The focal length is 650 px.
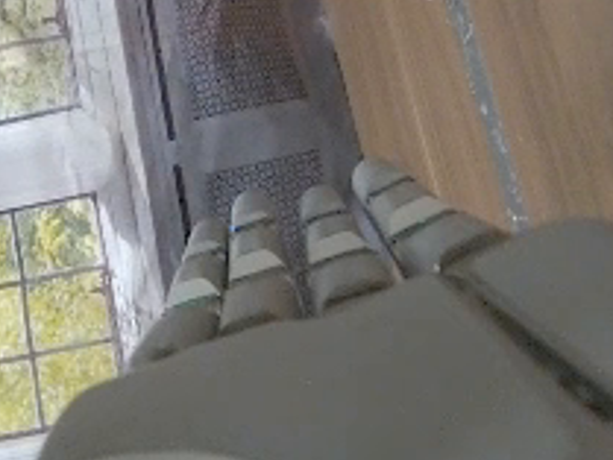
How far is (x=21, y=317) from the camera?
0.488 m

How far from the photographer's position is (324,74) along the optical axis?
560 mm

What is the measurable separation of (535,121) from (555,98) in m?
0.021

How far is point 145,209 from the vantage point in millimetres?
498

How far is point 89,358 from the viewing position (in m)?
0.499

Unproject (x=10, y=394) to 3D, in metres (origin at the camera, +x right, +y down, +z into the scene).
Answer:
(-0.233, 0.121, 0.486)

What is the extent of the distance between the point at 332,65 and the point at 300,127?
63 mm

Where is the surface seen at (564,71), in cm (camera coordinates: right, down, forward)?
(8.1, -4.9, 24.1)

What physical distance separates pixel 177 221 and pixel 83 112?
10.9 centimetres

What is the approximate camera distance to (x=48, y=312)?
492mm

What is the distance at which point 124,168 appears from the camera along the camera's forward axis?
494 millimetres

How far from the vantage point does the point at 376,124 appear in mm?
505

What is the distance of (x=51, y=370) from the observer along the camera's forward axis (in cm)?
49.2

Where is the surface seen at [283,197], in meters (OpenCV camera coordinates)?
(-0.023, -0.025, 0.538)

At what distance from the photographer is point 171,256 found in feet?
1.657
